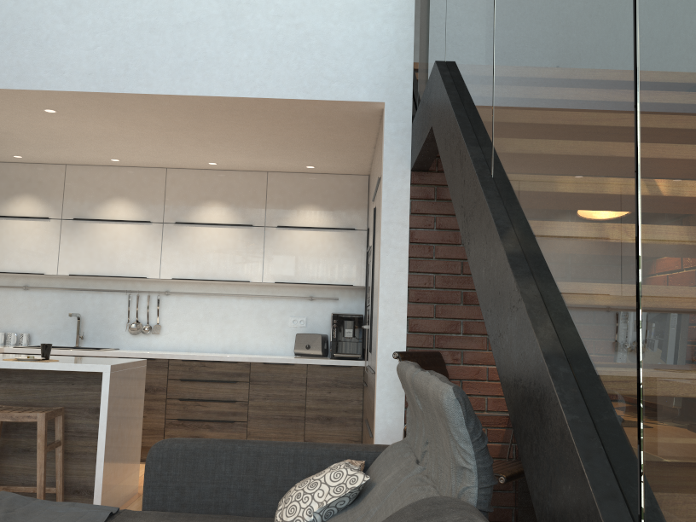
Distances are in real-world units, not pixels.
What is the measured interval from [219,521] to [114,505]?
1989 millimetres

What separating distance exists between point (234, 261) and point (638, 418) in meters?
5.42

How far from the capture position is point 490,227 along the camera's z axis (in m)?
1.95

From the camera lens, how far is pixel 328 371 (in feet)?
19.7

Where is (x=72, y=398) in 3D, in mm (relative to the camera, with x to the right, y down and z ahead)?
(-1598, 797, 4380)

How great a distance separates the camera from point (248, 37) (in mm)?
4356

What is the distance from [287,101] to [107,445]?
2.19 m

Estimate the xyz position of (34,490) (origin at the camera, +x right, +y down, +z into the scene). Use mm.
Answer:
(-1746, 1275, 4225)

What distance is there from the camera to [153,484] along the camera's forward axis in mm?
2853

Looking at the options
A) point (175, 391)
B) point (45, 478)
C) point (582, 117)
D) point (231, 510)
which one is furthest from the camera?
point (175, 391)

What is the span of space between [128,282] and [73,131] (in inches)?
68.7

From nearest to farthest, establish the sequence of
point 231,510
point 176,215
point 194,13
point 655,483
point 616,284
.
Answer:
1. point 655,483
2. point 616,284
3. point 231,510
4. point 194,13
5. point 176,215

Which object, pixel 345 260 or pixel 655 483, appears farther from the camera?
pixel 345 260

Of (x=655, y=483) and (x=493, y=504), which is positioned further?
(x=493, y=504)

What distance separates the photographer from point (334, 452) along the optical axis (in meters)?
2.88

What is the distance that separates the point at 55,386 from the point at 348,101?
2.37 meters

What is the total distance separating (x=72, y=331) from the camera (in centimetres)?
657

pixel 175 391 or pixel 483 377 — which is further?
pixel 175 391

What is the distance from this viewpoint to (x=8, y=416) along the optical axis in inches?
156

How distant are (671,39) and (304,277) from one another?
17.7 ft

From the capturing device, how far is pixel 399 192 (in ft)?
14.1

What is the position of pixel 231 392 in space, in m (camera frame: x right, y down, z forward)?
(-0.92, 1.03, 5.97)

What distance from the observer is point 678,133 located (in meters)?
0.97
